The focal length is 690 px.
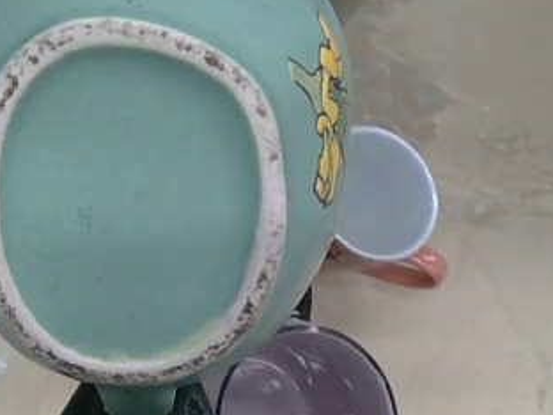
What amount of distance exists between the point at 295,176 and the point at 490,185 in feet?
1.38

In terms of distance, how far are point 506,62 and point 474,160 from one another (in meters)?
0.09

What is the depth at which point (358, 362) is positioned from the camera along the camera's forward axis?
0.32 m

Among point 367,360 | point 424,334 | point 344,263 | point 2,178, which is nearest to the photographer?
point 2,178

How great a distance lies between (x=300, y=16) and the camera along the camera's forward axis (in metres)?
0.10

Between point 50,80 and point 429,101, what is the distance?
431 millimetres

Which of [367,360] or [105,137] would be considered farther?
[367,360]

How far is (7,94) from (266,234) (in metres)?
0.04

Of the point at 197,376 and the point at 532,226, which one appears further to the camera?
the point at 532,226

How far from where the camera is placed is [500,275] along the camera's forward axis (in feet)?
1.56

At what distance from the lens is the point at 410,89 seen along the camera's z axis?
491mm

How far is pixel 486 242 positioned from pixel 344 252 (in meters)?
0.17

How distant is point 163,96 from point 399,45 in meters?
0.43

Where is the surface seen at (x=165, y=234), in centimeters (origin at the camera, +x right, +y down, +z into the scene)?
(-1.5, 0.4, 9.2)

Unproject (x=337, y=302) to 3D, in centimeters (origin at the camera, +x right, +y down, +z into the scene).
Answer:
(3.6, 5.8, 42.3)

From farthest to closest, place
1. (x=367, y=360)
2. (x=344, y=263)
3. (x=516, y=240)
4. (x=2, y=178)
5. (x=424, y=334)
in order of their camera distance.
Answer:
1. (x=516, y=240)
2. (x=424, y=334)
3. (x=344, y=263)
4. (x=367, y=360)
5. (x=2, y=178)

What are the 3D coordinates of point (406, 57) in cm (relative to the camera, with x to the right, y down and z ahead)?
(8.7, -10.1, 49.7)

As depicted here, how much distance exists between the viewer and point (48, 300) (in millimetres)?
93

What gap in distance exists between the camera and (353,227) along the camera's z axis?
36.2cm

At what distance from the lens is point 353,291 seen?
0.43 meters

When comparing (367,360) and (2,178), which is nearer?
(2,178)

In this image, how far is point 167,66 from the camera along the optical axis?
0.290 feet

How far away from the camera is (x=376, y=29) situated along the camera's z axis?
494 millimetres
